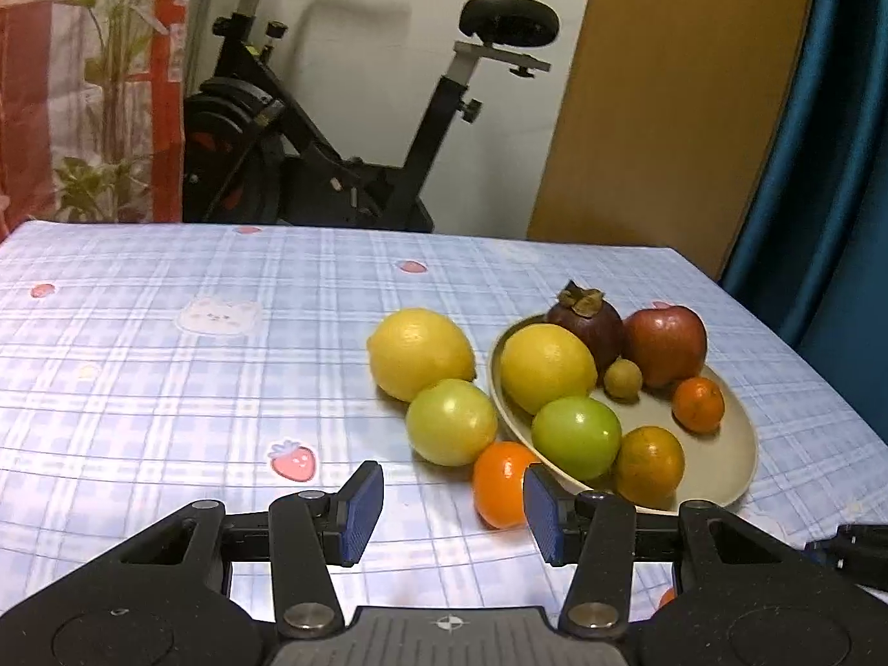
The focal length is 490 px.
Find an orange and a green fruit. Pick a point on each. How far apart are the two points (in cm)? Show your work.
Orange: pixel (500, 469), depth ≈ 22.6 cm
Green fruit: pixel (576, 434), depth ≈ 24.2 cm
Gap in the image plane ≈ 4.3 cm
Depth gap = 24.2 - 22.6 = 1.6 cm
Total distance = √(gap in the image plane² + depth gap²) = √(4.3² + 1.6²) = 4.6 cm
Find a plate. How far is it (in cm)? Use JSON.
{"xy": [723, 460], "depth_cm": 29.0}
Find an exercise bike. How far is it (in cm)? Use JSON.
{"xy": [242, 176], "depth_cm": 109.8}
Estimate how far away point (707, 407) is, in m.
0.298
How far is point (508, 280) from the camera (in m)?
0.462
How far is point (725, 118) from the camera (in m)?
0.544
